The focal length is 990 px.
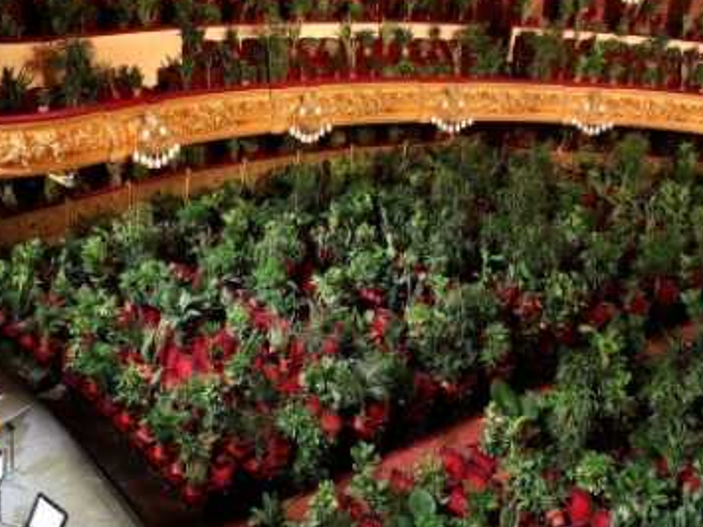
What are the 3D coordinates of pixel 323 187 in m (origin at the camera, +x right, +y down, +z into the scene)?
(-0.54, -1.48, 19.28)

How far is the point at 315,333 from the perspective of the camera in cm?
1453

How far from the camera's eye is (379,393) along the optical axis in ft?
43.9

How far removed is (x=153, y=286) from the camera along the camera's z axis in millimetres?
14977

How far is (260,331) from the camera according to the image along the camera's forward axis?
47.4 ft

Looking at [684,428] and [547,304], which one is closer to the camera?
[684,428]

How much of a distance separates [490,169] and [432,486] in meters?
10.3

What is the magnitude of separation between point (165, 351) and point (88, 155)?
3.63 metres

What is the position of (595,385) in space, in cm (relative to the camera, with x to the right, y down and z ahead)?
(344, 173, 1398)

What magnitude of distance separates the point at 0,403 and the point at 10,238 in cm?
509

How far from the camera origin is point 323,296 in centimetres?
1552

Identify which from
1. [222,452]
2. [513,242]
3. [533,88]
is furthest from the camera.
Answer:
[533,88]

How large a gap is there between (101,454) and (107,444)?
0.23m

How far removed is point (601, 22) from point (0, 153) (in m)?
15.0

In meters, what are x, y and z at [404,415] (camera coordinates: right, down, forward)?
(0.75, 2.13, 13.86)

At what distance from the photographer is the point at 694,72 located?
2239 centimetres

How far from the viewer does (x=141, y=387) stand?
1254 centimetres

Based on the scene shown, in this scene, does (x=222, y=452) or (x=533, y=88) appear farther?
(x=533, y=88)

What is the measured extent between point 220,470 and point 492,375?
489 cm

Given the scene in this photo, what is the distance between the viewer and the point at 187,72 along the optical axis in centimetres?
1725

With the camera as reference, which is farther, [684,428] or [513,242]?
[513,242]

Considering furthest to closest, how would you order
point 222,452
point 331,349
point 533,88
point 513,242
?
point 533,88, point 513,242, point 331,349, point 222,452

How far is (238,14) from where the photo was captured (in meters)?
19.4
